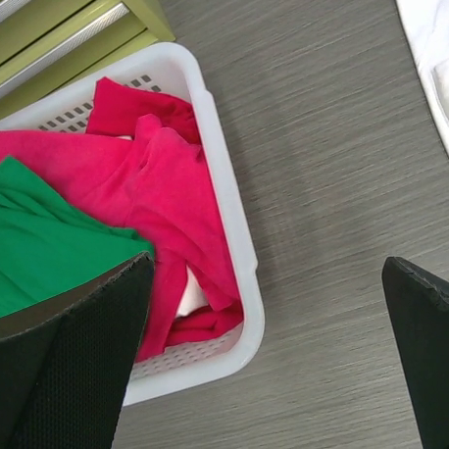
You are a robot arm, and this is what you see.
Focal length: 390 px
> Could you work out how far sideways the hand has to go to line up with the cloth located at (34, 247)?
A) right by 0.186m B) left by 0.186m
B
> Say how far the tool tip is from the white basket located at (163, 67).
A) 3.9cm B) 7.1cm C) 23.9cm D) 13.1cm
C
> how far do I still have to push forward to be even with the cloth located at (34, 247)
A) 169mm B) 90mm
B
